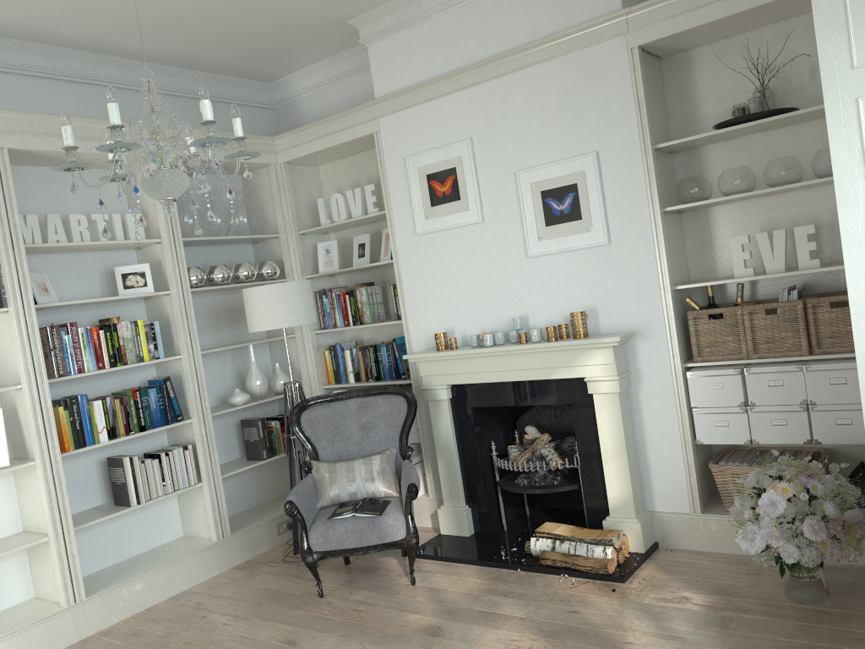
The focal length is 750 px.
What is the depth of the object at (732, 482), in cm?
396.7
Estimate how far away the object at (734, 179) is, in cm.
377.1
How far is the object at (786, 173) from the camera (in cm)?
364.2
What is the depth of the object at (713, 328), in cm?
389.0
